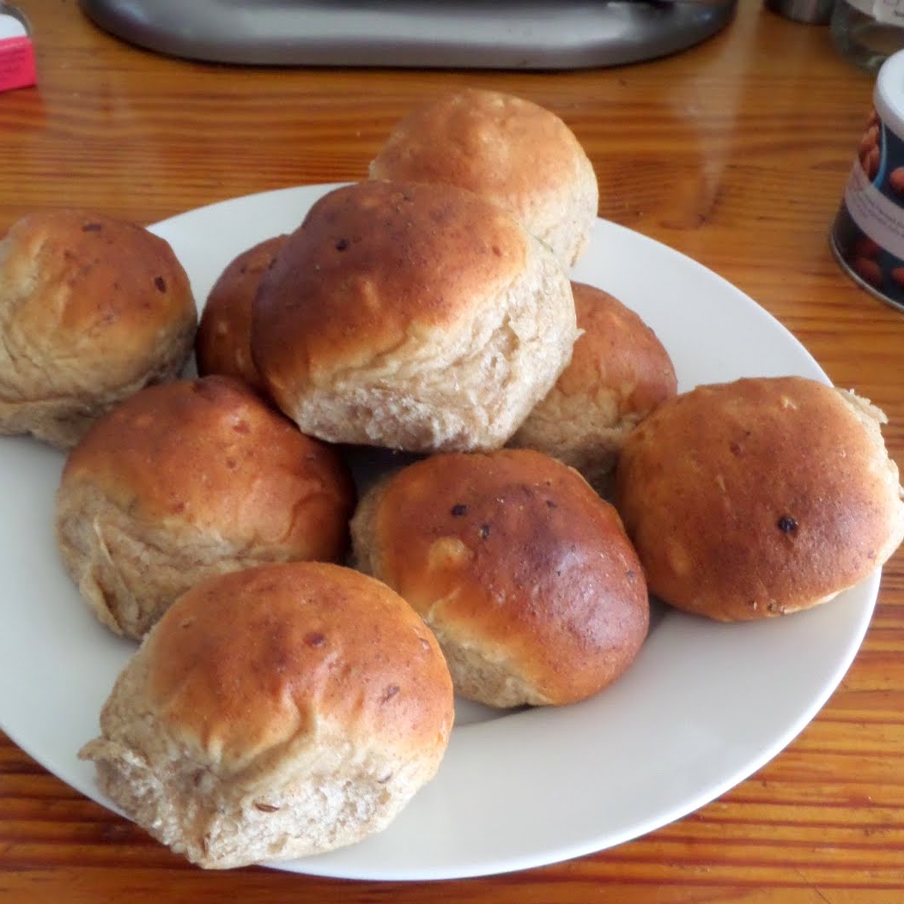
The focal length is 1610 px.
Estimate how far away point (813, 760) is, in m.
0.457
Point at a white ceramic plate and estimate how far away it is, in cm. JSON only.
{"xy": [488, 765], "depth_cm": 41.5}
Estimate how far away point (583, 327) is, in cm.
48.2
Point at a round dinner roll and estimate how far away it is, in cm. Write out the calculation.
Position in the image: (275, 715)
Opposite edges: (101, 780), (442, 657)
Size in pixels = √((442 − 101)² + (780 − 657)²) = 363 px
Actual size ≈ 8.6 cm
Depth = focal length × actual size / size in pixels = 1610 × 8.6 / 363 = 38.1 cm
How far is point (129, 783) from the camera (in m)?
0.387
